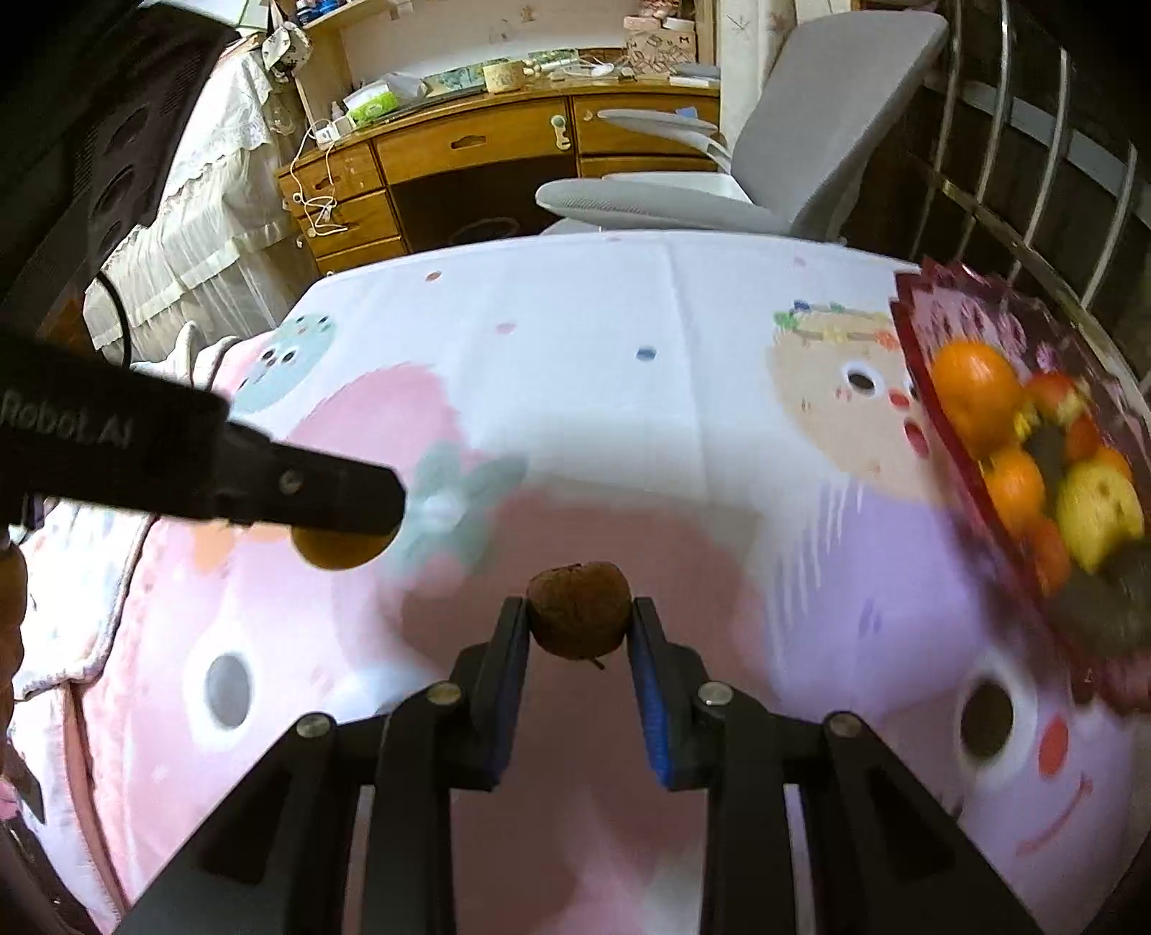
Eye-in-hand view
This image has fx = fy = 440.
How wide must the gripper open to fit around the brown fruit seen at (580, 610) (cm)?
Around 2.8 cm, I'd say.
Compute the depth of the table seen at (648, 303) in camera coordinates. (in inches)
Estimated at 10.2 in.
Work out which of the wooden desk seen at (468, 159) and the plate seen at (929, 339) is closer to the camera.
The plate is in front.
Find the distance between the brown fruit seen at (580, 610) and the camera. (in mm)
About 110 mm from the camera.
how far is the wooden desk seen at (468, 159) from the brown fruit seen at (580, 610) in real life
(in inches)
Estimated: 43.6 in.
